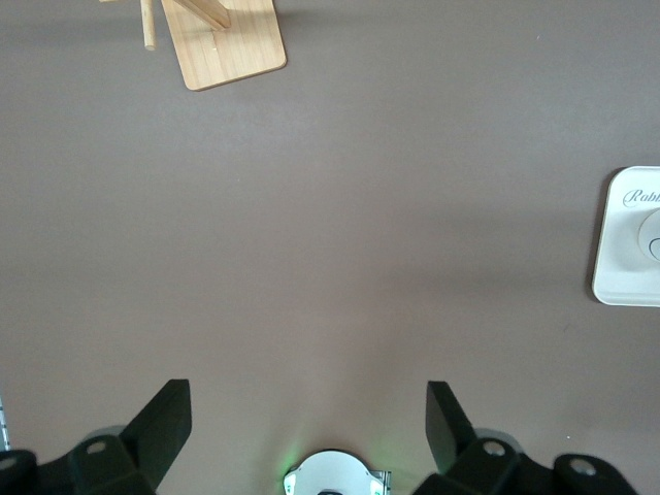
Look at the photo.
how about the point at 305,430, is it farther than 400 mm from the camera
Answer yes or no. Yes
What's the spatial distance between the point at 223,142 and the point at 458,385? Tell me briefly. Roughly 572 mm.
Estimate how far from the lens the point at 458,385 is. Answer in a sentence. I'd say 701 mm.
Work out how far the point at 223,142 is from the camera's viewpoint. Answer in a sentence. That's 633 mm.
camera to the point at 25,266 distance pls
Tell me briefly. Estimated at 699 mm.
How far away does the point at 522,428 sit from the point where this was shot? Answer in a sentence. The camera is 712 mm from the point at 522,428.
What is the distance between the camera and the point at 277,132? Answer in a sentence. Its depth is about 625 mm.
